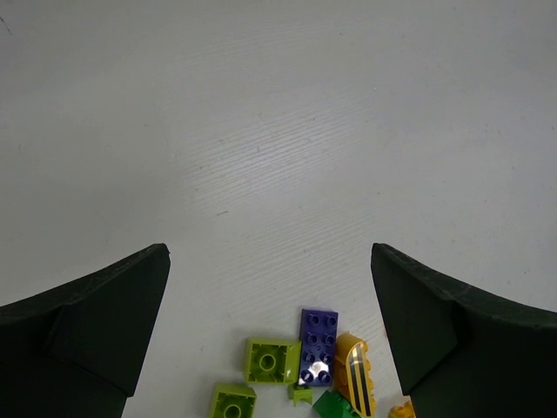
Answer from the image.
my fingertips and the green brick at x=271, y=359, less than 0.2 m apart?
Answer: Yep.
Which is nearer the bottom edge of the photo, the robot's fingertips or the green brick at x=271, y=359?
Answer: The green brick at x=271, y=359.
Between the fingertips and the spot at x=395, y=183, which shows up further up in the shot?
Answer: The spot at x=395, y=183.
